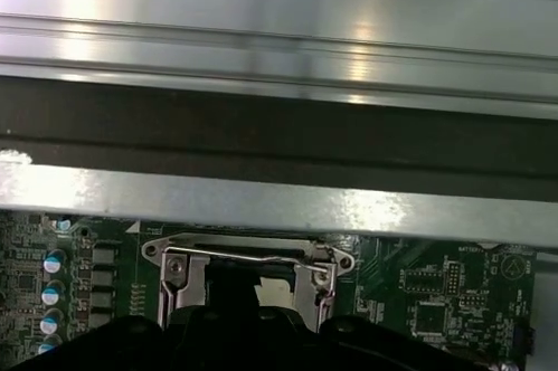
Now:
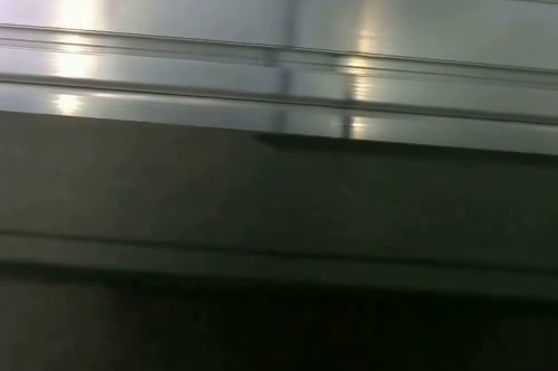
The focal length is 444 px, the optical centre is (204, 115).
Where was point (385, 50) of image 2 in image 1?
[383, 39]
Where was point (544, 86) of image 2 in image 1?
[520, 69]
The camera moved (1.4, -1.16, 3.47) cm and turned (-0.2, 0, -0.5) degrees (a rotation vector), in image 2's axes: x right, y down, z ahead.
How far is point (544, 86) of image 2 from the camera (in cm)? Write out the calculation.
In image 1: (520, 69)
Lens distortion: small
Corrected for the turn = (520, 69) rotated by (0.2, 0, 0.5) degrees = (521, 70)
Shift in x = 521 − 544 = -23 px
Pixels from centre = 521 − 204 = 317 px
Depth = (focal length × move right − pixels from centre × move ahead) / shift = (444 × 1.4 − 317 × 3.47) / (-23) = (621.6 − 1099.99) / (-23) = -478.39 / (-23) = 20.8 cm
